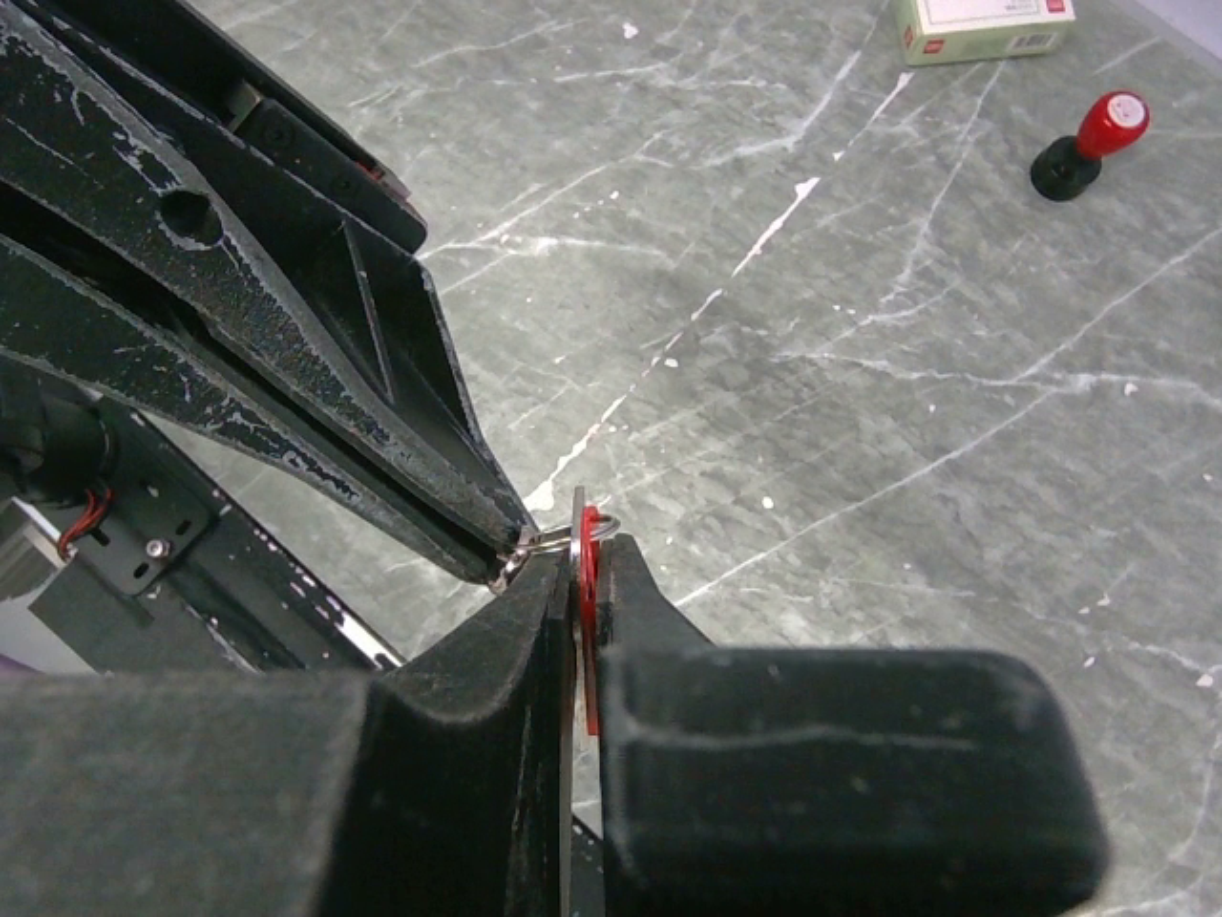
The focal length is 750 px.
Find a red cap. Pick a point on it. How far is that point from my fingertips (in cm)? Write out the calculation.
Where the fingertips would meet: pixel (609, 538), depth ≈ 14.9 cm
Red cap: pixel (1117, 119), depth ≈ 46.6 cm
Ahead = object depth - fingertip depth = 46.6 - 14.9 = 31.7 cm
Right of the fingertips ≈ 31.2 cm
Down from the fingertips ≈ -22.6 cm
Distance = √(ahead² + right² + down²) = √(31.7² + 31.2² + (-22.6)²) = 49.9 cm
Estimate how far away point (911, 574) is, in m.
0.480
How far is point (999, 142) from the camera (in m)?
0.544
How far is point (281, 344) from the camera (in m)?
0.126
